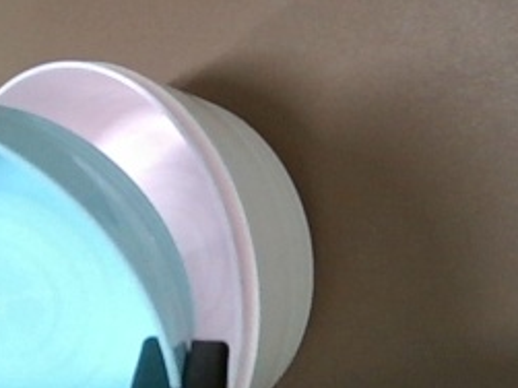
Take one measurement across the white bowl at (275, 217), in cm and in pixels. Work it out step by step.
Real size ~ 10.5 cm
Opposite edges: (83, 62), (299, 347)
Size in pixels = sqrt((299 - 83)**2 + (347 - 62)**2) = 358 px
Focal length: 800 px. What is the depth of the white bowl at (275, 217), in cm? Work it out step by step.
Distance = focal length * real size / size in pixels = 800 * 10.5 / 358 = 23.5 cm
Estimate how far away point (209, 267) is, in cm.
22.9
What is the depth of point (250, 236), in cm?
20.2
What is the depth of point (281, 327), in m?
0.214
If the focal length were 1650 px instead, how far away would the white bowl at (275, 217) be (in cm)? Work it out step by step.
Distance = focal length * real size / size in pixels = 1650 * 10.5 / 358 = 48.4 cm
